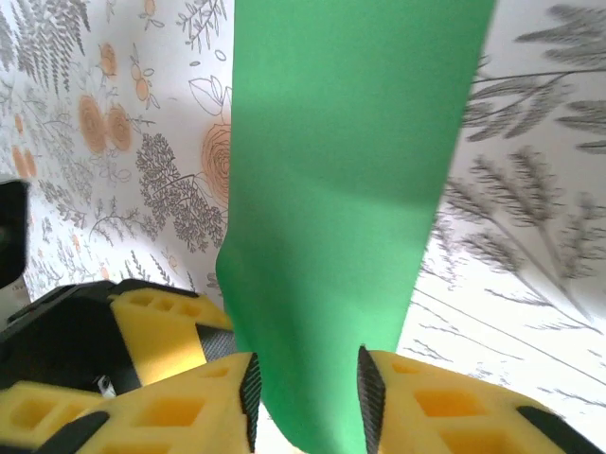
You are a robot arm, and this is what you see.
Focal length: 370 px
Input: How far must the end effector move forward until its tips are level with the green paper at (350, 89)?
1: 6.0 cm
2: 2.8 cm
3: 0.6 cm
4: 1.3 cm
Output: 1
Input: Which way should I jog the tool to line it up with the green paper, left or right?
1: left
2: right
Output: 2
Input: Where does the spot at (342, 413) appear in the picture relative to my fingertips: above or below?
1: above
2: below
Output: 2
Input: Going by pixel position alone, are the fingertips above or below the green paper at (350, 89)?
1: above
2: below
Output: 2
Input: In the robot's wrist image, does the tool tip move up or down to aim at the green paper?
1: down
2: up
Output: 2
